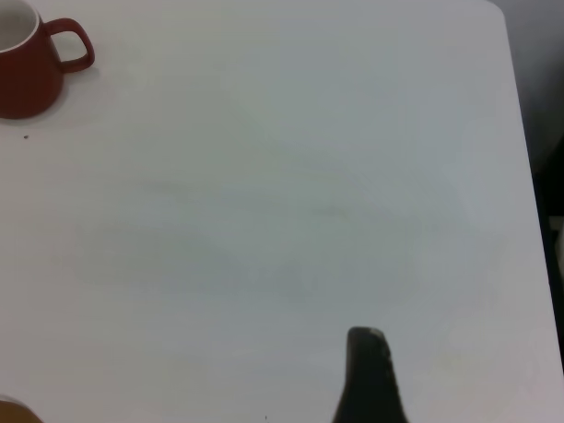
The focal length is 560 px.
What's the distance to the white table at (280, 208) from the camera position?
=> 52.7 cm
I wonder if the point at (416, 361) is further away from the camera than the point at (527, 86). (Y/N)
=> N
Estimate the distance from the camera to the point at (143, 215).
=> 50.7 cm
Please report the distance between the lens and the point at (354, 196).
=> 54.2 cm
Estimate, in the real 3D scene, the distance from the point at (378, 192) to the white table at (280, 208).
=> 9.9 cm
